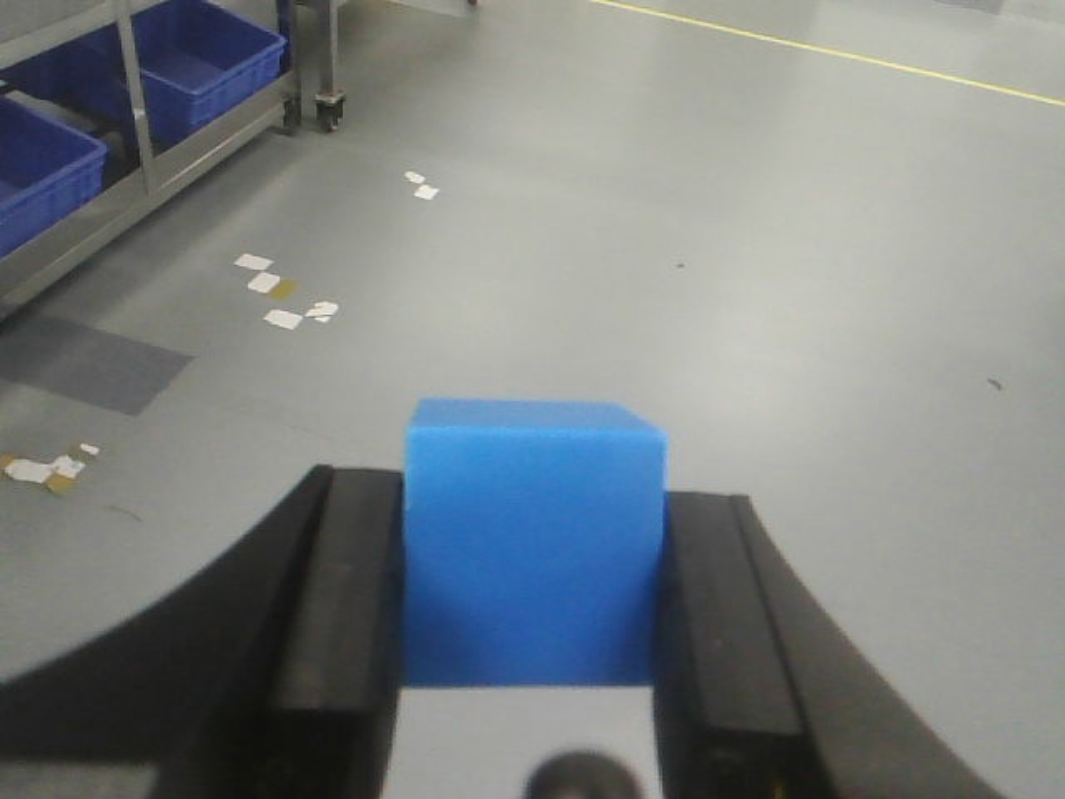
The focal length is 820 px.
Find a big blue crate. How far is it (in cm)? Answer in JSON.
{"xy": [50, 162], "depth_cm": 161.7}
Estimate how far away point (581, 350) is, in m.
1.678
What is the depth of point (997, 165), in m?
2.698
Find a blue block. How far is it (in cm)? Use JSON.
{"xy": [534, 523], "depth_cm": 11.0}
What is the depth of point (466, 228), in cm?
200.2
